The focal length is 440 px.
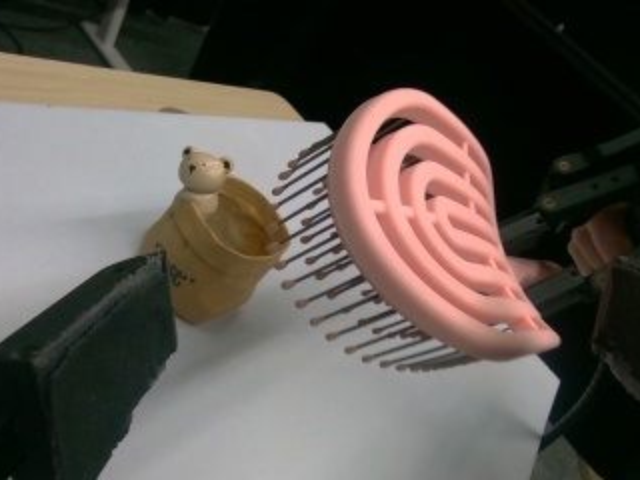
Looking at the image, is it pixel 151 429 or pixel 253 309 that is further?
pixel 253 309

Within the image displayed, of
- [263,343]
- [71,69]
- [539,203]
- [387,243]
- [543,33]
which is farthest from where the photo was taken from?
[543,33]

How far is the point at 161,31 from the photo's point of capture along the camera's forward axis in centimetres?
210.2

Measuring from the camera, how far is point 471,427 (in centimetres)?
39.9

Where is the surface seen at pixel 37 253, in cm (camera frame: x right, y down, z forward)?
(-17.6, 0.8, 28.0)

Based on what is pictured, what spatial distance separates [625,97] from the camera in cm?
102.7

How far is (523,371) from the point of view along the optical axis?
52.5cm

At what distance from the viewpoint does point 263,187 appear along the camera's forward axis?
18.58 inches

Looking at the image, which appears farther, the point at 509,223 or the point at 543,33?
the point at 543,33

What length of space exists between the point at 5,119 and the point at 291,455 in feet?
1.06

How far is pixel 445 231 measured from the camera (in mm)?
112

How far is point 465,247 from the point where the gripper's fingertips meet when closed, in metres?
0.03

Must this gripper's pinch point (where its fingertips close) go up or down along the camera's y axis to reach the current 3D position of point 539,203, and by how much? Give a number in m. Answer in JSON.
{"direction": "up", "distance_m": 0.025}

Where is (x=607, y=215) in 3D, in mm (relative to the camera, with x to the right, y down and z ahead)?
(152, -13, 220)

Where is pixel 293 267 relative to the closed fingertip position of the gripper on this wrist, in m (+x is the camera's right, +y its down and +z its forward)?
(-0.041, 0.018, 0.299)

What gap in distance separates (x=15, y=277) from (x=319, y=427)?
21.4 centimetres

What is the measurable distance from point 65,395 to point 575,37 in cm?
137.1

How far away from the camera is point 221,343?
0.31 m

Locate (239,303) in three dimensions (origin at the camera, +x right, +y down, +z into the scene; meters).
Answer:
(-0.057, 0.045, 0.313)

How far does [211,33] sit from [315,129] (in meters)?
1.21

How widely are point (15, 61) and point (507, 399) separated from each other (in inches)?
23.53

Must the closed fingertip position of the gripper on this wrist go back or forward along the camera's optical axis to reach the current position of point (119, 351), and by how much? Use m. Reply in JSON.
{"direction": "back", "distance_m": 0.042}

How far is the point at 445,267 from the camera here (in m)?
0.11

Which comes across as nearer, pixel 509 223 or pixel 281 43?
pixel 509 223

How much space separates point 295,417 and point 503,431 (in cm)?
24.3

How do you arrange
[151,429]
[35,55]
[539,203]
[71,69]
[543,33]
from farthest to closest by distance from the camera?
[35,55], [543,33], [71,69], [151,429], [539,203]

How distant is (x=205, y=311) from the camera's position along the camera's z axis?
29.7 centimetres
